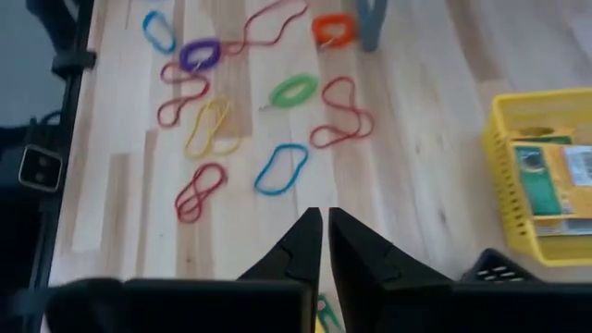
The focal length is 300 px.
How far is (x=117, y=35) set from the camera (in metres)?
0.42

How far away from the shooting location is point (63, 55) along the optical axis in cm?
41.0

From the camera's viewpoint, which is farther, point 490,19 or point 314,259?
point 490,19

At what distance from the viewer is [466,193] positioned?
308 mm

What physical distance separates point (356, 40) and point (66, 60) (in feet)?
1.29

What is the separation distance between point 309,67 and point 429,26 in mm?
162

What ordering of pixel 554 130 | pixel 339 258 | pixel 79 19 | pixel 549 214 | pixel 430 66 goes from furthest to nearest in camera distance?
1. pixel 79 19
2. pixel 430 66
3. pixel 554 130
4. pixel 549 214
5. pixel 339 258

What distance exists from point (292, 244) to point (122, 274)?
31.7cm

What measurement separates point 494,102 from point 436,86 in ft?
0.27

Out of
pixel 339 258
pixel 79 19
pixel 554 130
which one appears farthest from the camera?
pixel 79 19

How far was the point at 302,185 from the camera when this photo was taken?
0.33 metres

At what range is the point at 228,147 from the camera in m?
0.35

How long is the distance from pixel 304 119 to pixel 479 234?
21.8 centimetres

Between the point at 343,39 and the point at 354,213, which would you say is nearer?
the point at 354,213

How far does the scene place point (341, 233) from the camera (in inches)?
3.31

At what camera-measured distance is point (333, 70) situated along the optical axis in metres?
0.37

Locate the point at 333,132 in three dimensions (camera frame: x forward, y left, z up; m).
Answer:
(0.345, -0.043, 0.041)

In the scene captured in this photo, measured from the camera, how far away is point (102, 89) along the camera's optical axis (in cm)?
39.7

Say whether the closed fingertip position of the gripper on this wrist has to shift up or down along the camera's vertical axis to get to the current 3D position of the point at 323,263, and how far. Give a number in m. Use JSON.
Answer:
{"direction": "down", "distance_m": 0.076}

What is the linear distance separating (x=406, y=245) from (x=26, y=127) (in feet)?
1.55

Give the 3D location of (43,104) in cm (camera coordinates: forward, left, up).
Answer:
(39.0, 33.2, 8.4)

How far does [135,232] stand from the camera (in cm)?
32.9

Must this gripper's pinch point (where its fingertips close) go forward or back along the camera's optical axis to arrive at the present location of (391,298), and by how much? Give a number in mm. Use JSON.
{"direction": "back", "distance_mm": 56}

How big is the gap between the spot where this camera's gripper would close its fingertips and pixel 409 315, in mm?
63

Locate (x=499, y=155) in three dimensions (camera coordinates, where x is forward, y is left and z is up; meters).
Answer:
(0.283, -0.192, 0.012)

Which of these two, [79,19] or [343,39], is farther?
[79,19]

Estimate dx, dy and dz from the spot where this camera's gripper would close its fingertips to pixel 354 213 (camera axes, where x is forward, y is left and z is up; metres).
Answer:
(0.204, -0.050, -0.028)
